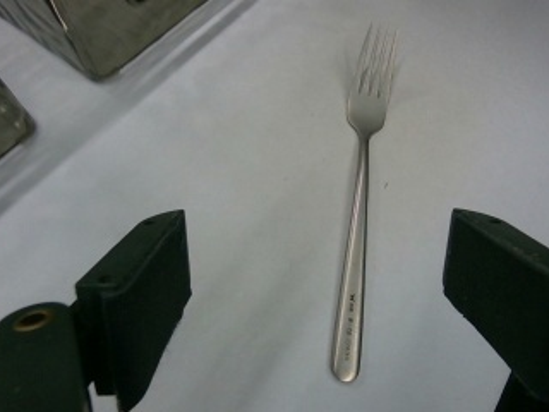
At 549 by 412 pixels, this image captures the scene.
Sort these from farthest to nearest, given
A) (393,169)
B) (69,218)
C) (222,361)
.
(393,169) > (69,218) > (222,361)

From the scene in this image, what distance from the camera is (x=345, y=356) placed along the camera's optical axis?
0.554 ft

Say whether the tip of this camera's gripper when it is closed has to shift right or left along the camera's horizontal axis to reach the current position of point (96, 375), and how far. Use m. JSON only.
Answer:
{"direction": "left", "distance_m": 0.046}

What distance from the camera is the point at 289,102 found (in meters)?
0.22

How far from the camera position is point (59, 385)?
5.1 centimetres

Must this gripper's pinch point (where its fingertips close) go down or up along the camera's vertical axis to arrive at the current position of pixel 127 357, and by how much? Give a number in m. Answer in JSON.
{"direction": "down", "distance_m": 0.020}

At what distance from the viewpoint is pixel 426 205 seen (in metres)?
0.20

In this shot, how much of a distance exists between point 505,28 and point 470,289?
25.6 cm

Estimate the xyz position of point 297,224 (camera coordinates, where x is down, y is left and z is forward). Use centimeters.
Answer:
(0.9, -1.2, 19.2)

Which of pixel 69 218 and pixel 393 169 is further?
pixel 393 169

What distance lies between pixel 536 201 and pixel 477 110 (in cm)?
6.5

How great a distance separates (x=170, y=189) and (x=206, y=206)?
2.1 cm

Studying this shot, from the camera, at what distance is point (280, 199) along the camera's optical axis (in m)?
0.20

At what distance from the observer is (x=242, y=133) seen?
0.692 ft

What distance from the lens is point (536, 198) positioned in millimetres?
207

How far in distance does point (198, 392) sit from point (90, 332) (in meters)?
0.11

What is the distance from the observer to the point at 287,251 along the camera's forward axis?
0.19m

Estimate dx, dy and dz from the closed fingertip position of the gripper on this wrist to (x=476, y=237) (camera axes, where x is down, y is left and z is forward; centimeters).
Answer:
(0.0, -3.3, -2.8)

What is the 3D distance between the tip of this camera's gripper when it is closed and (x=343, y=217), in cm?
8.5

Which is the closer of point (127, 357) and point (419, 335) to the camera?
point (127, 357)

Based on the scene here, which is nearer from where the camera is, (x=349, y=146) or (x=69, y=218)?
(x=69, y=218)

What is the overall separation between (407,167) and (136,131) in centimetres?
15.2

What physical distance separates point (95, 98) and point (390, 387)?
0.21 metres

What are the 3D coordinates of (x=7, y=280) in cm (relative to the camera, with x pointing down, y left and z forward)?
(3.4, 12.1, 17.2)

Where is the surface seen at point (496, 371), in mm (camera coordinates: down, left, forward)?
(78, -105, 170)

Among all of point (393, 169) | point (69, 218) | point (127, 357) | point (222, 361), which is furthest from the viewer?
point (393, 169)

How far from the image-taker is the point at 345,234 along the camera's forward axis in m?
0.19
